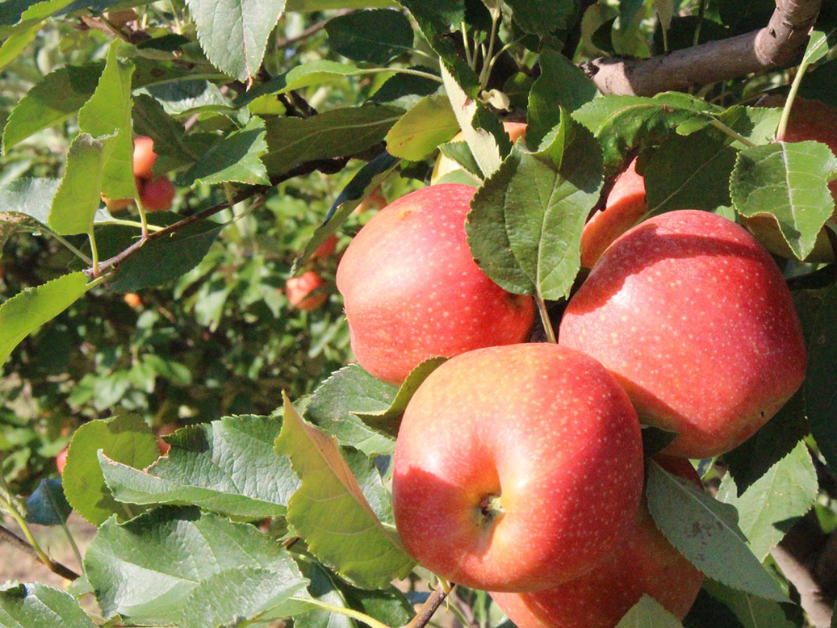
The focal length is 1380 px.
How wide is the red apple at (691, 329), for grasping purposes? Answer: 2.8 inches, roughly.
What's the grasp width for the ripe red apple at (516, 467)? Answer: About 3.0 inches, judging by the image.
